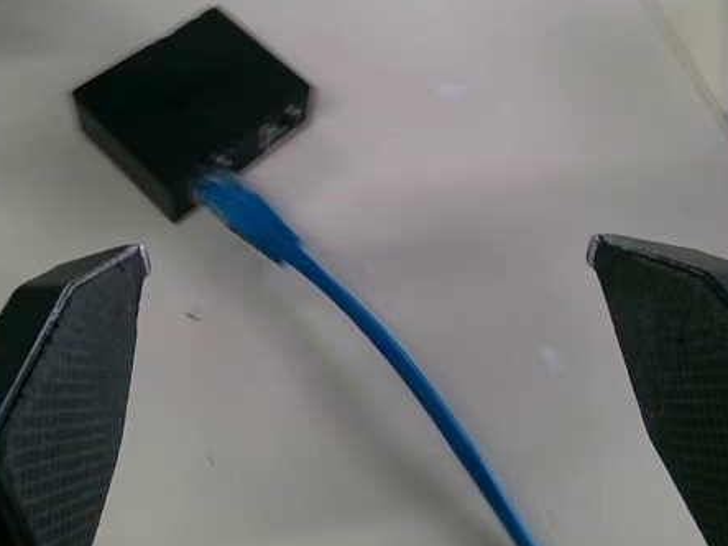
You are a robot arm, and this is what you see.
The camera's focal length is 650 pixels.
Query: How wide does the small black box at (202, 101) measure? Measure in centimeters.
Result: Roughly 6.1 cm
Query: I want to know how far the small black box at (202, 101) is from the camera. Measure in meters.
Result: Roughly 0.198 m
